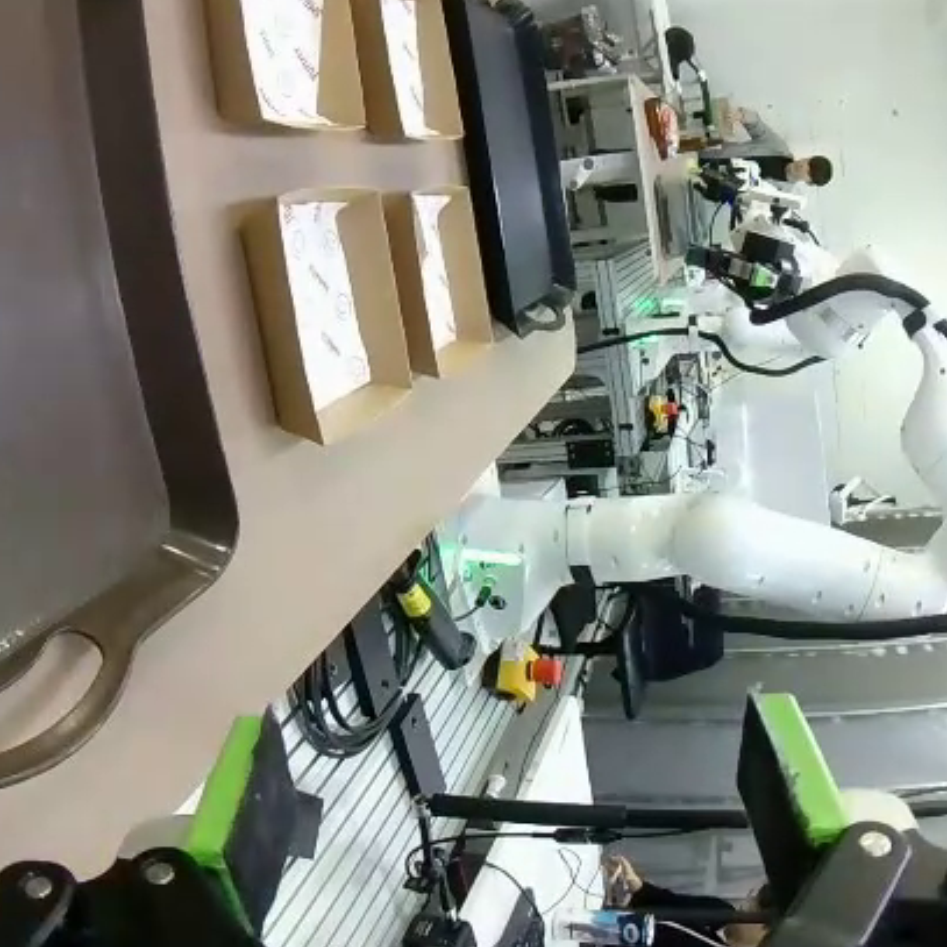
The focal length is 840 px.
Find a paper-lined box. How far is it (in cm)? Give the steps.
Position in the image: (454, 287)
Edges: (424, 190), (456, 371)
Apparent size = sqrt((456 - 424)**2 + (371 - 190)**2) = 184 px
Physical size ~ 15.2 cm
Depth = focal length * physical size / apparent size = 840 * 15.2 / 184 = 69.4 cm
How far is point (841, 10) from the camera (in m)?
4.047
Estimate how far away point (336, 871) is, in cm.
74.4
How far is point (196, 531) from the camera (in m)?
0.386
